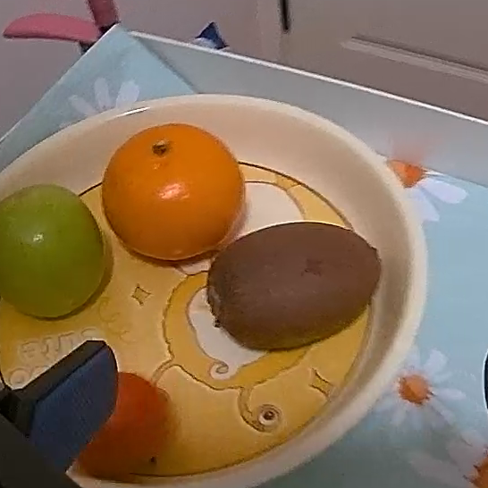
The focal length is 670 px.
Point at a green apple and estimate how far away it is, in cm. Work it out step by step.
Location: (41, 242)
Edge pixels: (18, 190), (68, 314)
Apparent size = √((68 − 18)² + (314 − 190)²) = 134 px
Real size ≈ 5.5 cm
Depth = focal length × real size / apparent size = 670 × 5.5 / 134 = 27.5 cm
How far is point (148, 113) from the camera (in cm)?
32.8
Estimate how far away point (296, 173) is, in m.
0.320
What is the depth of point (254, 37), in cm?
149.2
